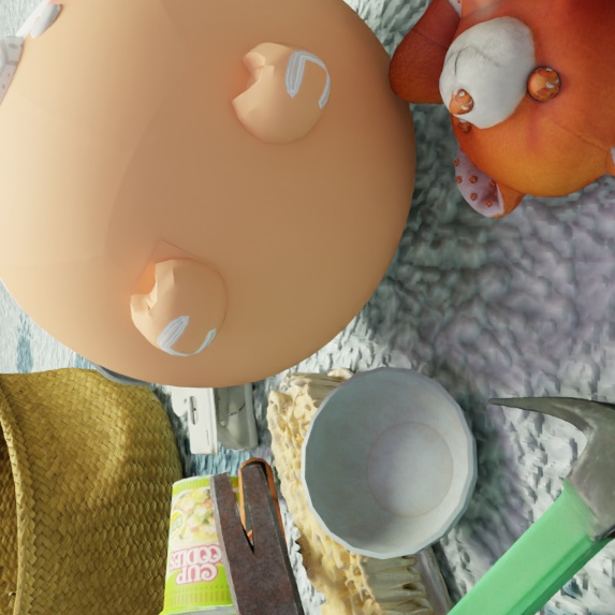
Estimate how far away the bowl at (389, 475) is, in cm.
56.5
